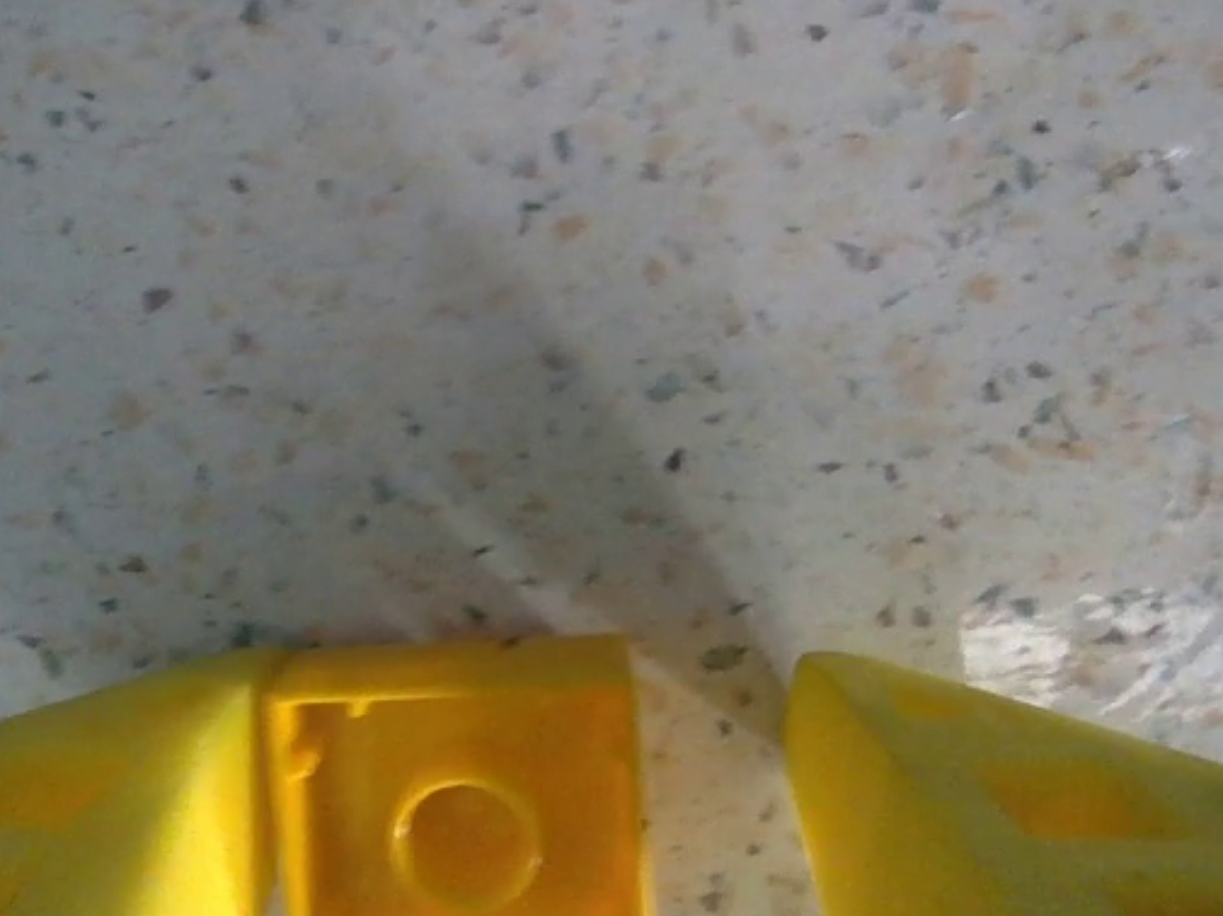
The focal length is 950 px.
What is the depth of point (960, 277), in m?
0.088
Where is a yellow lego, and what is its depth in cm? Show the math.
Location: (458, 796)
Endpoints: (277, 804), (637, 783)
Size in the image = sqrt((637 - 277)^2 + (804 - 783)^2) = 361 px
Physical size ≈ 3.2 cm
Distance from the camera = focal length * physical size / size in the image = 950 * 3.2 / 361 = 8.4 cm
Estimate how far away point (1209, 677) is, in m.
0.090
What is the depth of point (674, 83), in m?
0.088
